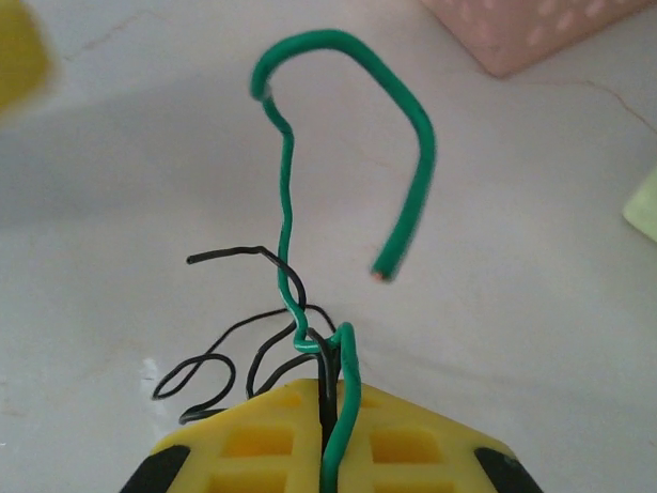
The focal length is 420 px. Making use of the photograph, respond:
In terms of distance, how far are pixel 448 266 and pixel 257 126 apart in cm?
12.1

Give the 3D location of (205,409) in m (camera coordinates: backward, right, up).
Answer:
(-0.165, -0.049, -0.065)

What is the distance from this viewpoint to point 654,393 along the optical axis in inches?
5.59

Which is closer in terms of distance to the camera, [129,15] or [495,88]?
[495,88]

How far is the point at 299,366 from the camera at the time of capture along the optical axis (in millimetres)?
166

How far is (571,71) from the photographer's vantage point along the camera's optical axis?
0.656ft

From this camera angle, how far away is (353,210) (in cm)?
19.0

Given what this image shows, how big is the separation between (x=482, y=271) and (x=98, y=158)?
207 mm

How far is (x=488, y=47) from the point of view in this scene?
0.194 meters

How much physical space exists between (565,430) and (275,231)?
13.6cm

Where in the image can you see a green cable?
[287,197]

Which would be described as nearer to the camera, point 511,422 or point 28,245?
point 511,422

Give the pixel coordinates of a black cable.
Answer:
(225, 363)

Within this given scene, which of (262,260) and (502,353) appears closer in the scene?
(502,353)

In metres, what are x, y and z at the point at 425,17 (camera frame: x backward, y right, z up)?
(-0.230, 0.053, 0.125)

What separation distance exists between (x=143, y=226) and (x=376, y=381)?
0.440 ft

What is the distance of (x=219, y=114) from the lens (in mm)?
228

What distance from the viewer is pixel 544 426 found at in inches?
5.65

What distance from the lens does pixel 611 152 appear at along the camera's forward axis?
180 mm
